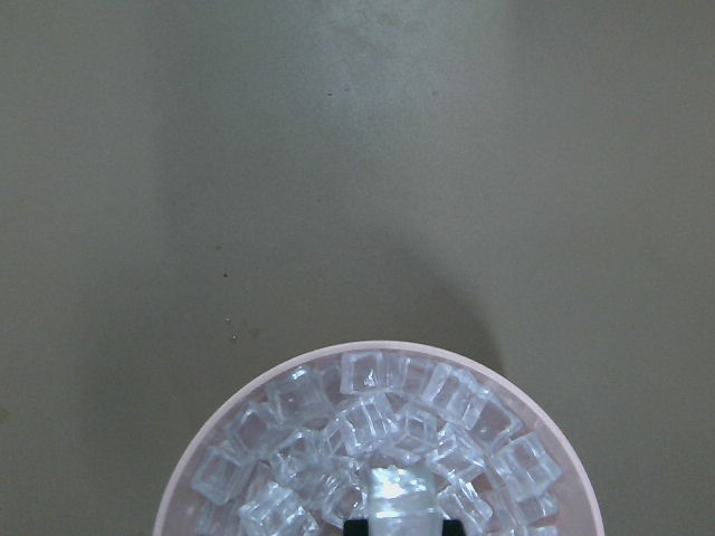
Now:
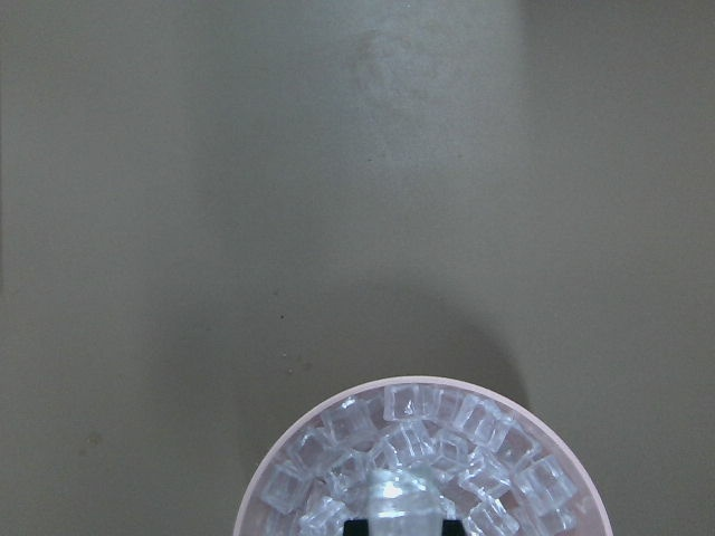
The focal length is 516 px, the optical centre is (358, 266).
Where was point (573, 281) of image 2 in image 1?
[556, 240]
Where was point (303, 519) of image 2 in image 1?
[243, 509]
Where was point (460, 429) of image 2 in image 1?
[430, 403]
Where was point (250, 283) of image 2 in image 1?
[188, 235]
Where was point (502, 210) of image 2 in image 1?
[480, 157]
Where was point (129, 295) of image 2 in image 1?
[41, 247]
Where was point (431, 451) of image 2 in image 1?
[395, 429]
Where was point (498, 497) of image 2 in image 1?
[470, 480]
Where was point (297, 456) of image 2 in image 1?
[237, 436]
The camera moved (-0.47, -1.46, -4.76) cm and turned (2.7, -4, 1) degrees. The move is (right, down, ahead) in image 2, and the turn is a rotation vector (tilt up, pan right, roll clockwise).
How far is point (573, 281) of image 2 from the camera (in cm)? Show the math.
Match in image 1: (556, 240)
Lens distortion: small
With the camera's turn undone = (556, 240) rotated by (-2.7, 4, -1) degrees = (598, 260)
Disparity in x = 598 - 573 = 25 px
Pixels from centre = 598 - 358 = 240 px
Depth = (focal length * move right - pixels from centre * move ahead) / disparity = (516 * (-0.47) - 240 * (-4.76)) / 25 = (-242.52 - (-1142.4)) / 25 = 899.88 / 25 = 36.0 cm
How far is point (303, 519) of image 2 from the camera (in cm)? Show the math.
Match in image 1: (243, 509)
Lens distortion: small
With the camera's turn undone = (243, 509) rotated by (-2.7, 4, -1) degrees = (283, 538)
Disparity in x = 283 - 303 = -20 px
Pixels from centre = 283 - 358 = -75 px
Depth = (focal length * move right - pixels from centre * move ahead) / disparity = (516 * (-0.47) - (-75) * (-4.76)) / (-20) = (-242.52 - 357) / (-20) = -599.52 / (-20) = 30.0 cm
